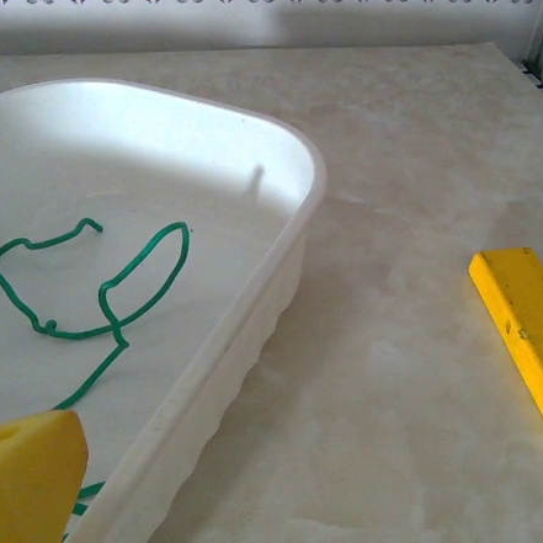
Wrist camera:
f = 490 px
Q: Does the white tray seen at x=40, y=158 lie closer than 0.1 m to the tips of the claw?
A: no
